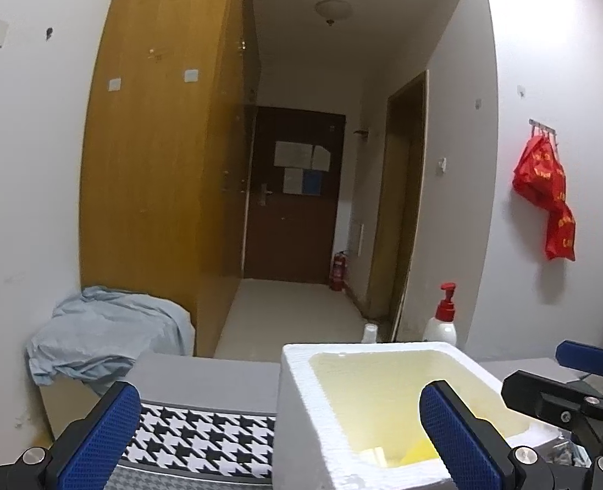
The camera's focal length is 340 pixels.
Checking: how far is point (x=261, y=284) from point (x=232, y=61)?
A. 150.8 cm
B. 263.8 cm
B
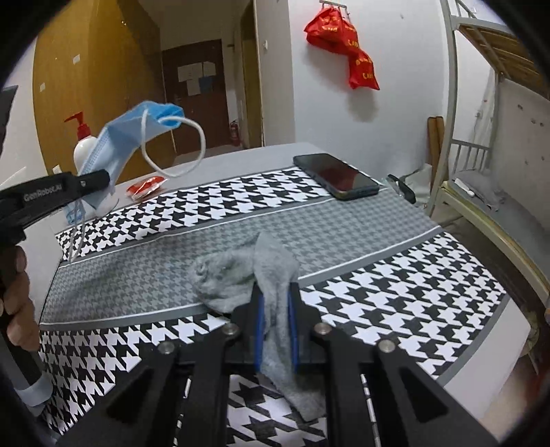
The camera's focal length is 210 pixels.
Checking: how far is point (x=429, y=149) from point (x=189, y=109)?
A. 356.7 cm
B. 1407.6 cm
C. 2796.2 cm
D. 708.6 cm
A
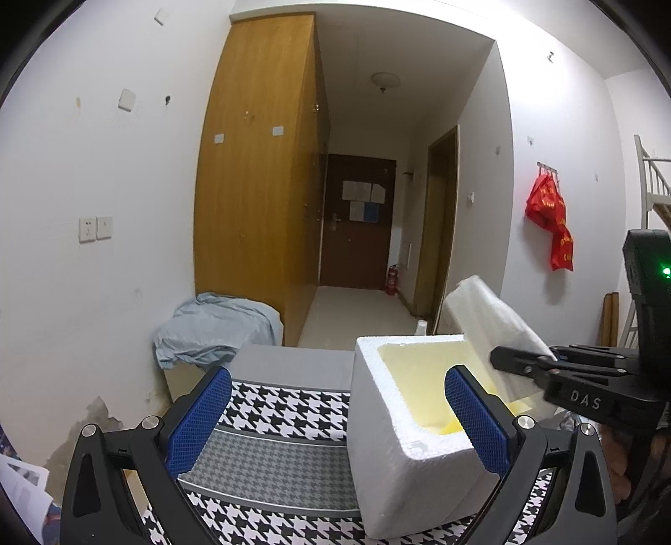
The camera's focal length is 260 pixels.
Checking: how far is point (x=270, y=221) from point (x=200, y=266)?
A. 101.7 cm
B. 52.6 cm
B
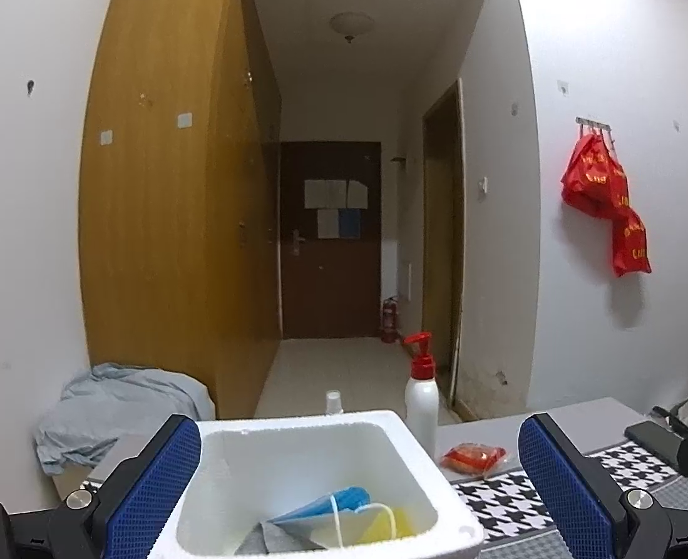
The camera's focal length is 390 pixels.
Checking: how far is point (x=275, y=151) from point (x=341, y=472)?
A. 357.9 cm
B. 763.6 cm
A
